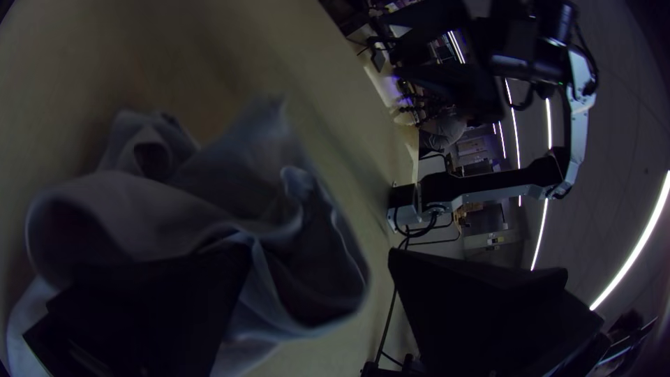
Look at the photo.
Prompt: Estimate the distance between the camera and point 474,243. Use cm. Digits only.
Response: 411.5

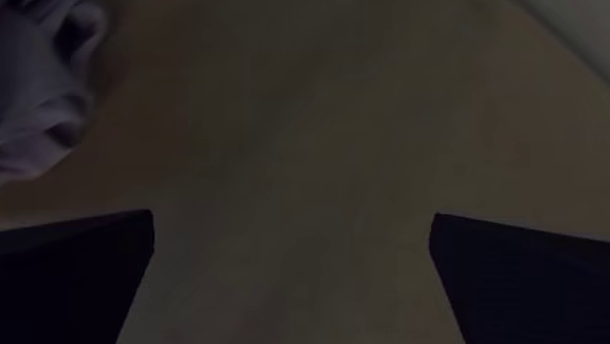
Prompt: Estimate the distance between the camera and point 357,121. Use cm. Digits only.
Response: 33.9

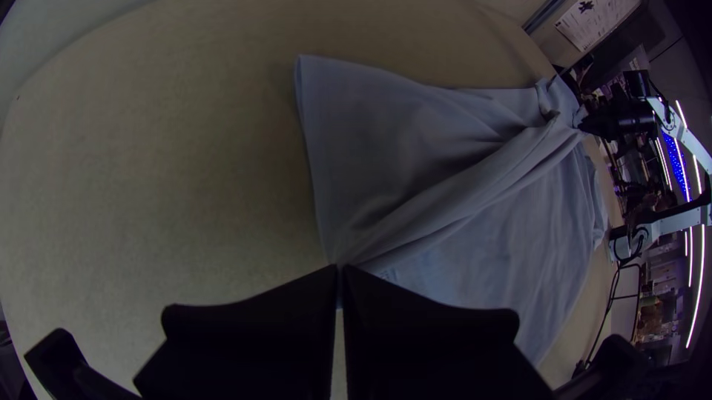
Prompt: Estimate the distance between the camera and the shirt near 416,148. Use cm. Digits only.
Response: 19.0

